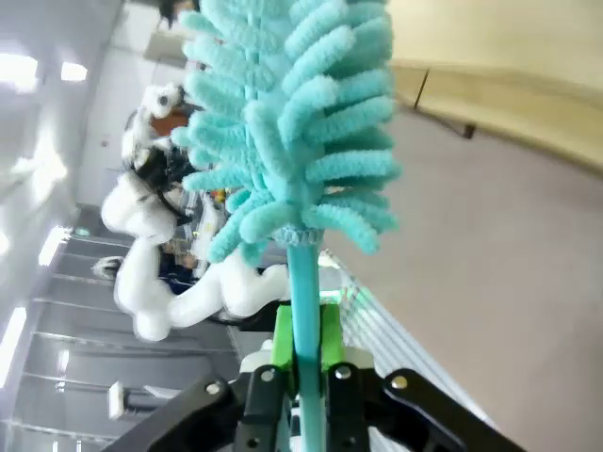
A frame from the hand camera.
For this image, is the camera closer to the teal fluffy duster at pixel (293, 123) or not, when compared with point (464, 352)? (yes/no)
Yes.
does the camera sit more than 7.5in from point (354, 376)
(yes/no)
No.
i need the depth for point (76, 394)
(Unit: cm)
Roughly 270.0cm.
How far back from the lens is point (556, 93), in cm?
Roughly 30.2cm.
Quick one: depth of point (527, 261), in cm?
Roughly 47.0cm.
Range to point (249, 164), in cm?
Roughly 10.0cm.
